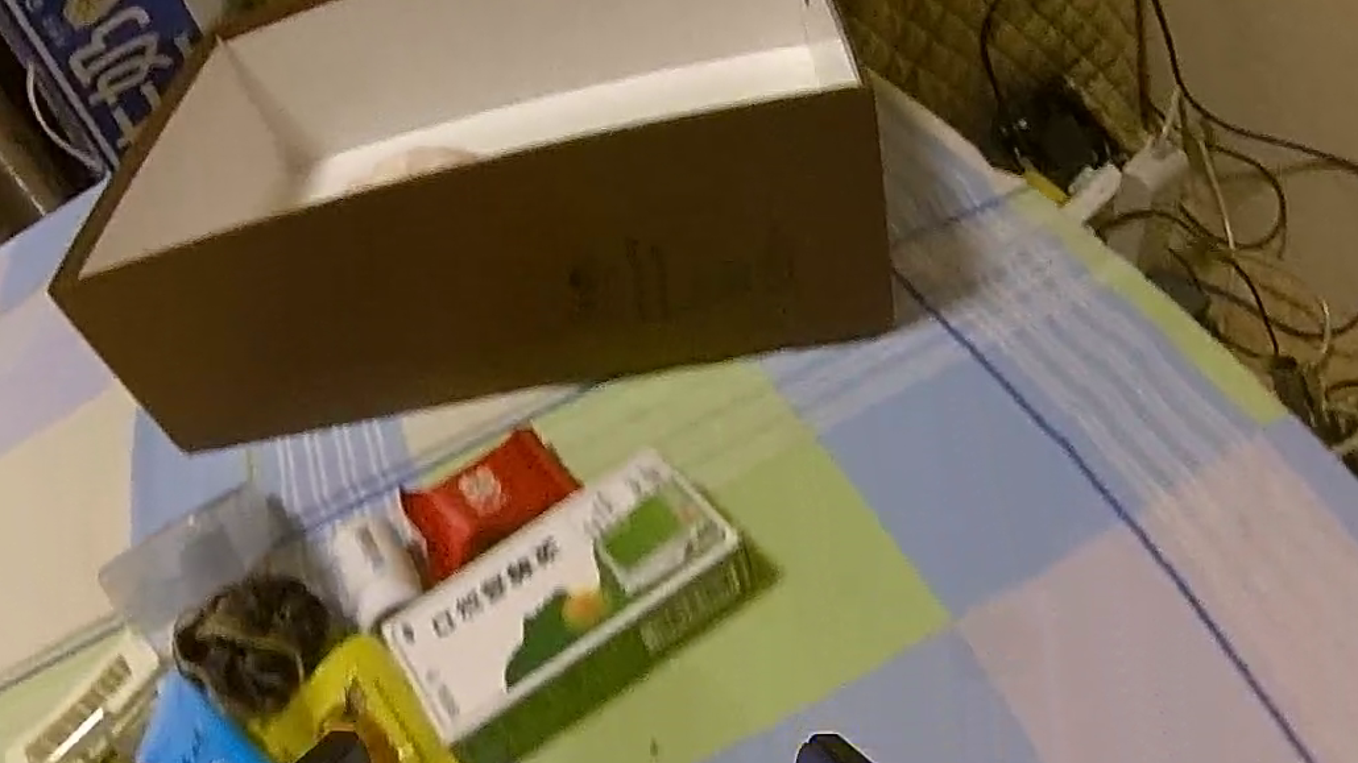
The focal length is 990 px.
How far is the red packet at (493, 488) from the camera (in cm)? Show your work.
Physical size ≈ 6.2 cm
Endpoints: (421, 538), (550, 449)
Size in the image = √((550 − 421)² + (538 − 449)²) = 157 px
Depth = focal length × physical size ÷ size in the image = 990 × 6.2 ÷ 157 = 39.1 cm
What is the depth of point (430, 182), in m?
0.330
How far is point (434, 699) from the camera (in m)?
0.312
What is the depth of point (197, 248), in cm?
35.5
